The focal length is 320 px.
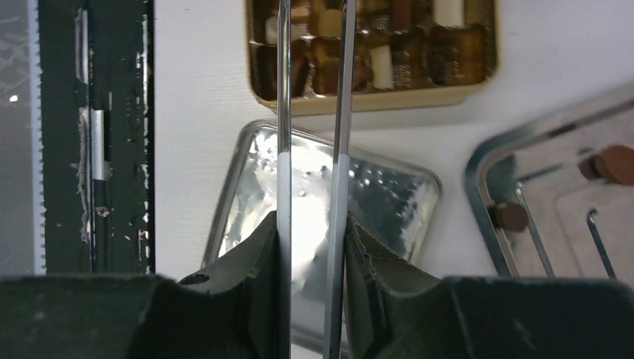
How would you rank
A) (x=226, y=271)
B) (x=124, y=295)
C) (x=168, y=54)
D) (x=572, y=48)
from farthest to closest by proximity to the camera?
1. (x=168, y=54)
2. (x=572, y=48)
3. (x=226, y=271)
4. (x=124, y=295)

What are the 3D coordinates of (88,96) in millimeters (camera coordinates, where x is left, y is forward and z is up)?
(225, 318, 83)

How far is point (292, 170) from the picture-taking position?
295 mm

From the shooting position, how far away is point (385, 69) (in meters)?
0.254

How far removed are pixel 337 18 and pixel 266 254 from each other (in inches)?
8.94

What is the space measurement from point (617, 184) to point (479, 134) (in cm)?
11.6

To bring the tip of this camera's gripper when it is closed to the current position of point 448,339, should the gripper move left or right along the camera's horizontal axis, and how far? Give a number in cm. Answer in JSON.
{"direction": "right", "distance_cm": 1.6}

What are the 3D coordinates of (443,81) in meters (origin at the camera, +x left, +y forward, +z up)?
(-0.096, 0.240, 0.074)

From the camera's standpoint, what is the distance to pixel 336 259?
0.115 m

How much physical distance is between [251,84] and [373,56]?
3.86 inches

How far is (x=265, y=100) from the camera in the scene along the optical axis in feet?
0.811

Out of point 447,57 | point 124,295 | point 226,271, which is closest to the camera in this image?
point 124,295

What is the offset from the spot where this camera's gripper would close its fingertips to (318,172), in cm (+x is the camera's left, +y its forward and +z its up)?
(-0.5, 14.3, 2.4)

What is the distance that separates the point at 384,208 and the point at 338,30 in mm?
154

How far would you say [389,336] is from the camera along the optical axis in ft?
0.186

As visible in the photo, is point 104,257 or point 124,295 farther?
point 104,257

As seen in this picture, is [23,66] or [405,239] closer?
[405,239]

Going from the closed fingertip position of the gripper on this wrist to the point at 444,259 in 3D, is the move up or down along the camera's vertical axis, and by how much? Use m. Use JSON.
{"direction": "down", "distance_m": 0.053}

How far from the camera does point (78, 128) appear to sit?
319 millimetres

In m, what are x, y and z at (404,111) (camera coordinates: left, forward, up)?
(-0.078, 0.283, 0.060)

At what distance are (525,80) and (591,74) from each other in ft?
0.164

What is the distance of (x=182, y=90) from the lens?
0.309m

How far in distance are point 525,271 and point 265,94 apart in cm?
26.3

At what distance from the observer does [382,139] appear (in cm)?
28.6

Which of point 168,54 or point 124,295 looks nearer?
point 124,295

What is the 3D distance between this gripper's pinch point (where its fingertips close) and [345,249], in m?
0.043

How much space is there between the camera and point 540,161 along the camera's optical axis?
269mm
